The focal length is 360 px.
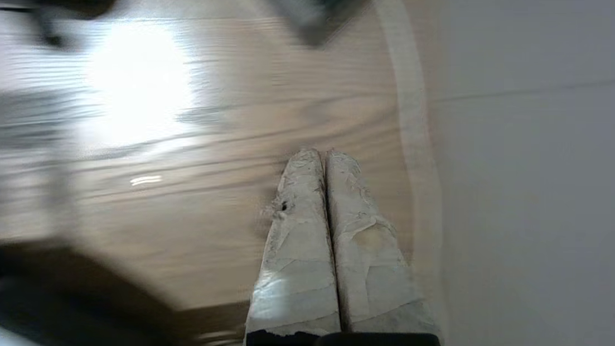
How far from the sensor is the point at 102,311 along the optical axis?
546mm

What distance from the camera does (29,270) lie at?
0.51 m

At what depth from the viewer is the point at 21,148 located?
0.49m

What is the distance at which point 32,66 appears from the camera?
479 mm
